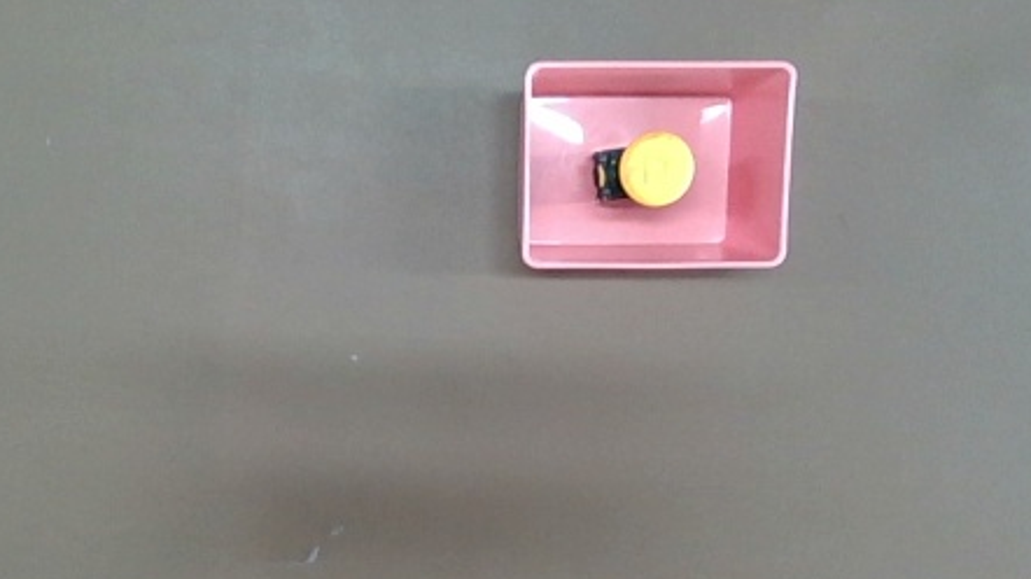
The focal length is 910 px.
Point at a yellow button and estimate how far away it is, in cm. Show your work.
Location: (654, 166)
Opposite edges: (641, 201), (674, 136)
Size in the image = √((674 - 641)² + (201 - 136)²) = 73 px
Actual size ≈ 3.7 cm
Distance = focal length · actual size / size in the image = 910 · 3.7 / 73 = 46.1 cm
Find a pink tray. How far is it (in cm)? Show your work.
Location: (726, 108)
Opposite edges: (523, 165), (789, 165)
Size in the image = 789 - 523 = 266 px
Actual size ≈ 15.0 cm
Distance = focal length · actual size / size in the image = 910 · 15.0 / 266 = 51.3 cm
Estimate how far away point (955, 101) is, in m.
0.546
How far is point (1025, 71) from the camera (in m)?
0.543
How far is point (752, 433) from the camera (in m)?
0.579
